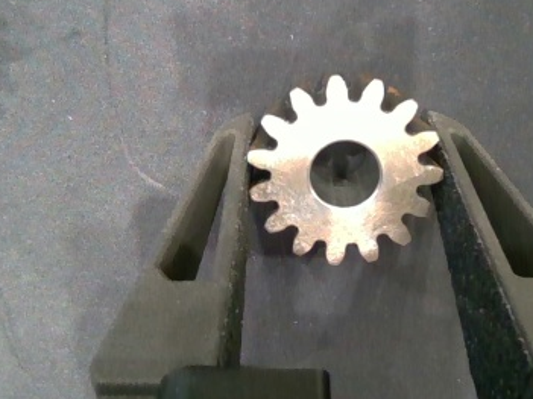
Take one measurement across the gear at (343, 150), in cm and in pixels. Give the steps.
True span: about 3.8 cm
Edges: (337, 76), (352, 243)
Apparent span = sqrt((352 - 337)^2 + (243 - 76)^2) = 168 px
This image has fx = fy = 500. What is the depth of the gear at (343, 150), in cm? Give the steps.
Depth = focal length * true span / apparent span = 500 * 3.8 / 168 = 11.3 cm
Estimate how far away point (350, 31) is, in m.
0.122
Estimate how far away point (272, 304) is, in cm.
14.0
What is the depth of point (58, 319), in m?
0.144
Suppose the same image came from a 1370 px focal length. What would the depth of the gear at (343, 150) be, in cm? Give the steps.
Depth = focal length * true span / apparent span = 1370 * 3.8 / 168 = 31.0 cm
